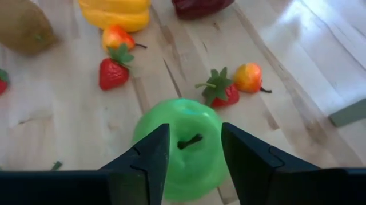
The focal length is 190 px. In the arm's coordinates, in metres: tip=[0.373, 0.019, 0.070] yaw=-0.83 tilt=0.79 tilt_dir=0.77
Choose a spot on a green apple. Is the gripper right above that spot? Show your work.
Green apple: at (178, 149)
Spot straight below the gripper: (198, 138)
Error right in the image ≈ -0.013 m
Error up in the image ≈ -0.007 m
Image right, in the arm's axes = (cos(yaw), sin(yaw)) = (cos(-0.83), sin(-0.83)) = (0.675, -0.738)
Image up, in the arm's axes = (-sin(yaw), cos(yaw)) = (0.738, 0.675)
Move = error right × image right + error up × image up = -0.013 × (0.675, -0.738) + (-0.007) × (0.738, 0.675) = (-0.014, 0.005) m
Goal = tip + move = (0.373, 0.019) + (-0.014, 0.005) = (0.359, 0.024) m
Length of the move = √((-0.014)² + 0.005²) = 0.015 m
Lined up (within 0.02 m)? 0.015 < 0.02, so yes
